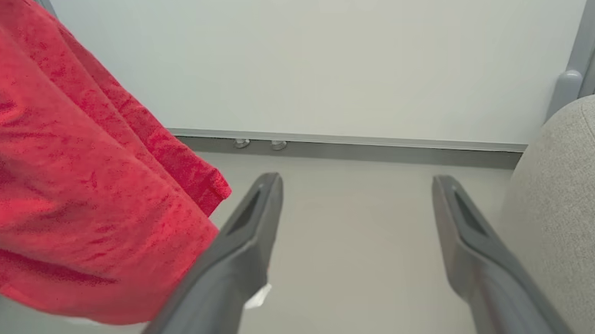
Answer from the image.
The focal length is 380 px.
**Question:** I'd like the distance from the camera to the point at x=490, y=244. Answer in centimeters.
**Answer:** About 7.5 cm

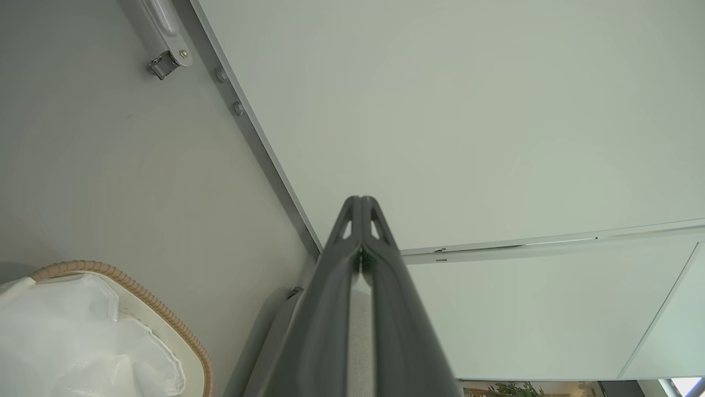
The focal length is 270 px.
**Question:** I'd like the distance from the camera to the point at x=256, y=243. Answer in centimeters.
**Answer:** About 79.8 cm

